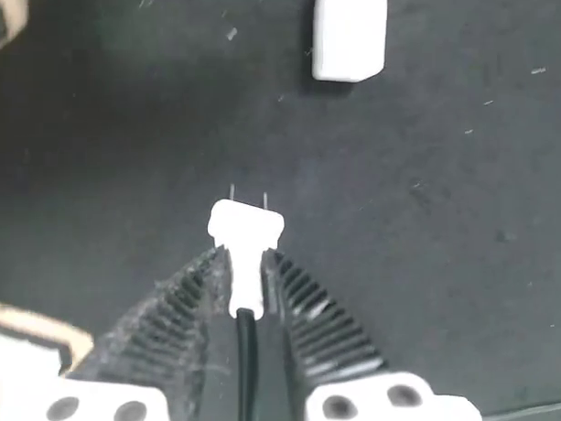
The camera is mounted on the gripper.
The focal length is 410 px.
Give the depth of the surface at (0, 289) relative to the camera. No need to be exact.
About 8 in from the camera.
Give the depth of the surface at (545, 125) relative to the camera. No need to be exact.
About 11 in from the camera.
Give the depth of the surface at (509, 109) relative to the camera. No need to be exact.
About 11 in from the camera.
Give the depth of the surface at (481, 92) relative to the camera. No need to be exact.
About 10 in from the camera.
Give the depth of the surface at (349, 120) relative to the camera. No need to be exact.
About 9 in from the camera.
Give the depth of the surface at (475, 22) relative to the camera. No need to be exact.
About 10 in from the camera.
